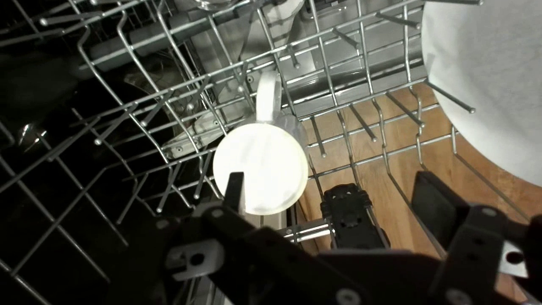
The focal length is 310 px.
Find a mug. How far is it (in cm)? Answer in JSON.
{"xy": [271, 167], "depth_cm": 25.6}
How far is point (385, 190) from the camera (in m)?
1.112
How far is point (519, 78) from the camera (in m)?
0.239
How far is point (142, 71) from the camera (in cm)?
29.5
